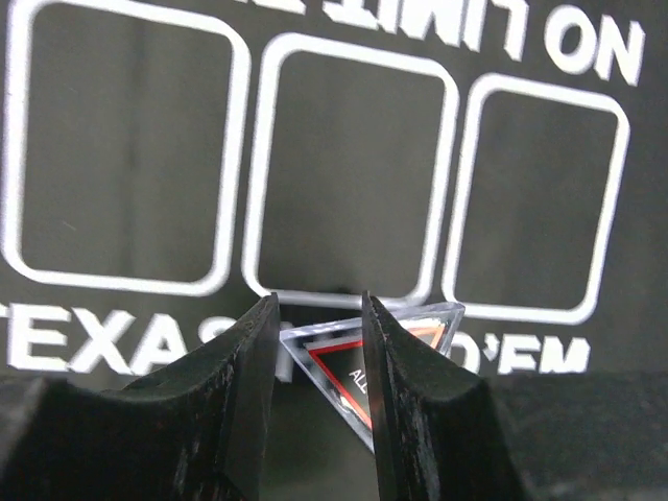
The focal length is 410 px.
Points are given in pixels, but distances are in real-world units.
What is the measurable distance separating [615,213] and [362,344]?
0.407 feet

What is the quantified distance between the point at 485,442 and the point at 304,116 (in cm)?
13.1

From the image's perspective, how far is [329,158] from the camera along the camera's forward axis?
0.496 ft

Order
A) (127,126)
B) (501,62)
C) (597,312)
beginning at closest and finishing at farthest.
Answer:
(127,126), (501,62), (597,312)

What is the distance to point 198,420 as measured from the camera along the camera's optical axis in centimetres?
6.3

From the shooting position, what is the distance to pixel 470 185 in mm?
162

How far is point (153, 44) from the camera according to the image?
0.136 metres

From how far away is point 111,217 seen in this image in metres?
0.140

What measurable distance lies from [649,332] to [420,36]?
16.6cm

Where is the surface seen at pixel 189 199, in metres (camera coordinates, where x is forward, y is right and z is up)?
(0.144, -0.052, 0.019)

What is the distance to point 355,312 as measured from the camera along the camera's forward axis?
0.160 m

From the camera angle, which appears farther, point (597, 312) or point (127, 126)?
point (597, 312)

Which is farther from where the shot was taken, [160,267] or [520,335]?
[520,335]

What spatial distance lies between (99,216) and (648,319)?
0.763ft

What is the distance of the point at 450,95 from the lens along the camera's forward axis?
157mm

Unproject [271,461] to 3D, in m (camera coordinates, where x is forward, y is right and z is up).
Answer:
(0.161, -0.026, -0.083)

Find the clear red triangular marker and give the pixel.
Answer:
(339, 360)

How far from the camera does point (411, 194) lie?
0.520ft
